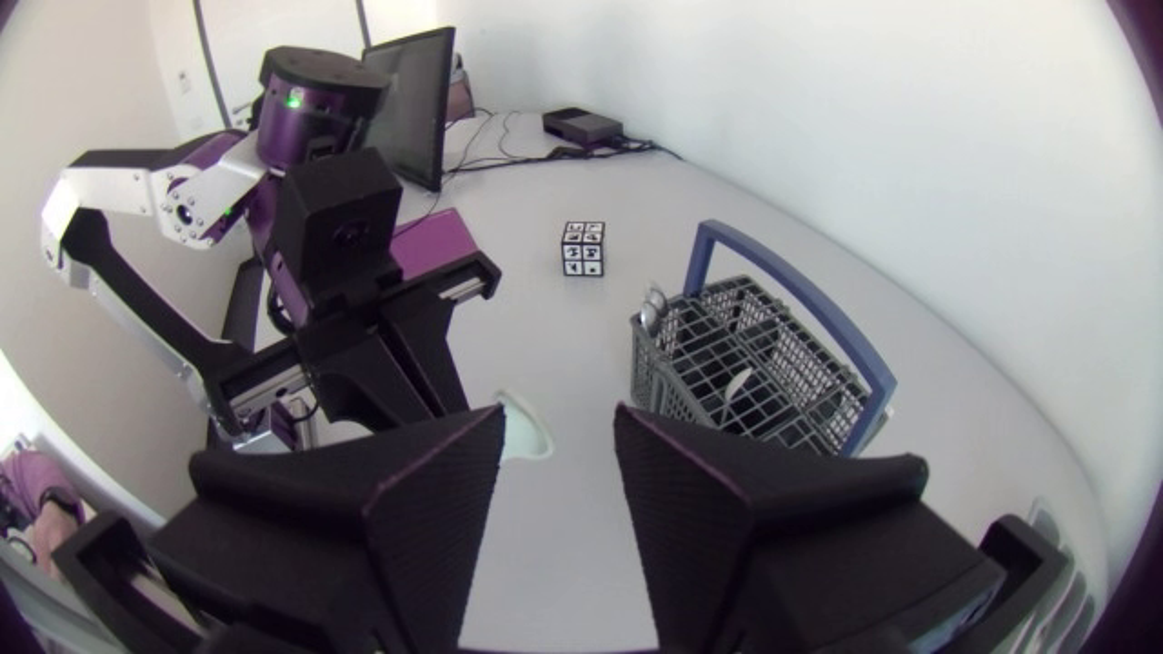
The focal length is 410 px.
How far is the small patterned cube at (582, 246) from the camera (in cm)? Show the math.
Actual size ≈ 8.2 cm
Edges: (582, 222), (582, 277)
Apparent size = 277 - 222 = 55 px
Distance from the camera = focal length * actual size / apparent size = 410 * 8.2 / 55 = 61.1 cm
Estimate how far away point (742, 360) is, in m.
0.326
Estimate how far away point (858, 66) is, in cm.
45.5
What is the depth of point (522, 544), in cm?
34.0
